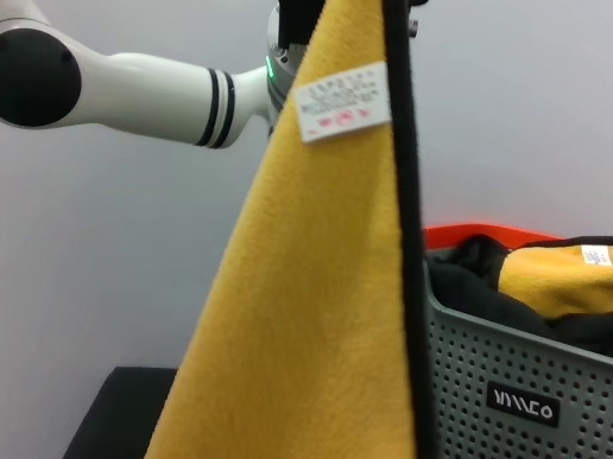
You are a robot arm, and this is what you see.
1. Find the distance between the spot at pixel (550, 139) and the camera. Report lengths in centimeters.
76.8
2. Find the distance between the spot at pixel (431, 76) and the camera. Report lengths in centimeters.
74.4
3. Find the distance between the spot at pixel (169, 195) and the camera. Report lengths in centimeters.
74.3
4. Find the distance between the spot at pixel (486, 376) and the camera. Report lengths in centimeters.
55.0
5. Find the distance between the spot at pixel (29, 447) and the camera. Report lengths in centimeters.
78.9
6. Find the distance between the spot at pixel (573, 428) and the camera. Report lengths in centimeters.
51.5
